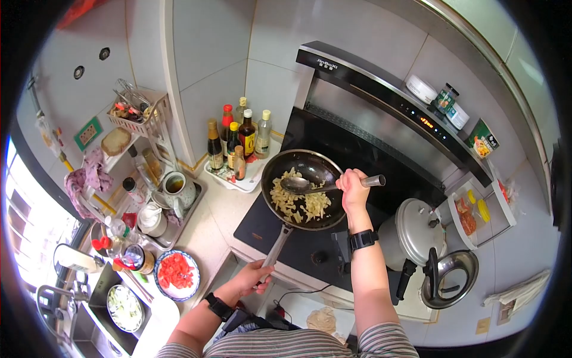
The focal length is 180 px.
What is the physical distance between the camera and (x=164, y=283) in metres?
0.461

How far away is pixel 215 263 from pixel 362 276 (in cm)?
48.0

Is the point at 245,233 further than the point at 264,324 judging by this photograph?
Yes

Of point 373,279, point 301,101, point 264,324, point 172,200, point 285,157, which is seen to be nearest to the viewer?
point 373,279

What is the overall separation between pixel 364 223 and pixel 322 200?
33.6 cm

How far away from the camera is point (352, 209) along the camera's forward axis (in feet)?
1.238

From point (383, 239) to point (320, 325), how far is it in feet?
3.390

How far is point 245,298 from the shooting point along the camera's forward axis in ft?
3.775

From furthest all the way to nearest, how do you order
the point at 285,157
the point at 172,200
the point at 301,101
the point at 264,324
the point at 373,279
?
the point at 285,157 → the point at 301,101 → the point at 172,200 → the point at 264,324 → the point at 373,279

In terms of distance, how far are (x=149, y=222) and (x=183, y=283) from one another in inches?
9.68

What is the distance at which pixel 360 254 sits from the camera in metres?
0.348

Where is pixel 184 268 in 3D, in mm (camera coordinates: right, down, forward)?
(-346, 286, 510)

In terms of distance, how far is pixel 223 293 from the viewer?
0.344 meters

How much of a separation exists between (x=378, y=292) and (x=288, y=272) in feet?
1.253

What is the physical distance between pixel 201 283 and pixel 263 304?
827 millimetres

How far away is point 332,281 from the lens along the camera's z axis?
605 millimetres

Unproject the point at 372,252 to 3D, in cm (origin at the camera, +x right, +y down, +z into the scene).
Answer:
(18.1, 14.0, 33.4)

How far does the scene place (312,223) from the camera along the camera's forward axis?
64.4 cm

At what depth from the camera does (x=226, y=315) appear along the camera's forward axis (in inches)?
12.73

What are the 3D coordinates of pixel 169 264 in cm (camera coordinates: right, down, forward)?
(-41.0, 27.9, 50.5)

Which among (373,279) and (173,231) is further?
(173,231)

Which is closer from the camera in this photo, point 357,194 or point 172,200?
point 357,194

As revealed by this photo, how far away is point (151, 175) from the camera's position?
0.607 meters
